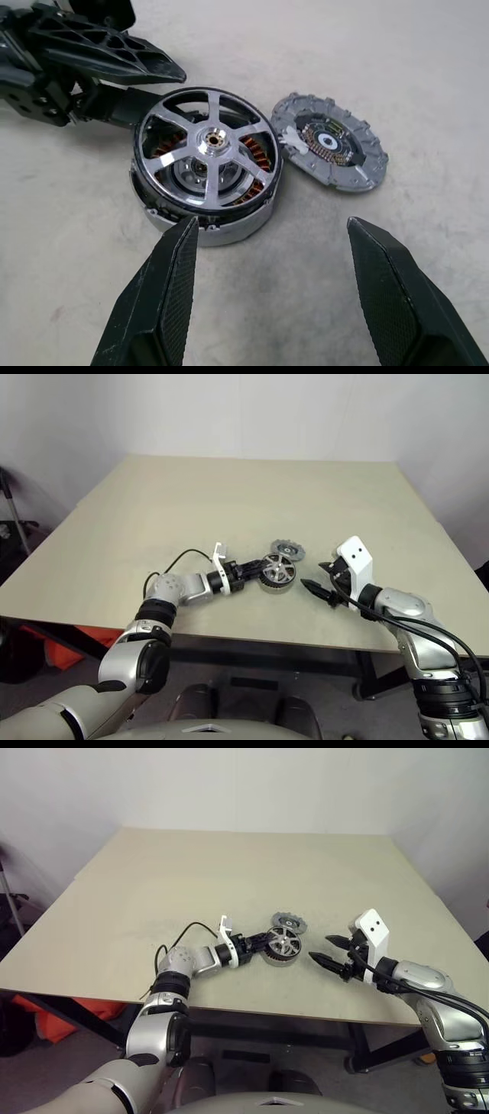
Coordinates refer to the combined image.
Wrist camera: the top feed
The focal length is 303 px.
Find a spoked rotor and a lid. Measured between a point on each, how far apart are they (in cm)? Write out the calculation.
Spoked rotor: pixel (208, 157), depth ≈ 16.1 cm
Lid: pixel (333, 149), depth ≈ 20.8 cm
Difference in the image plane ≈ 8.2 cm
Depth difference = 20.8 − 16.1 = 4.7 cm
Straight-line distance = √(difference in the image plane² + depth difference²) = √(8.2² + 4.7²) = 9.5 cm
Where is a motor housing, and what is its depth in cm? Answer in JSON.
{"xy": [230, 223], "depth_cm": 15.7}
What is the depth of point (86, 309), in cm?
15.2
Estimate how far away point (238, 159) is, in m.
0.17
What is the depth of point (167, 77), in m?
0.14
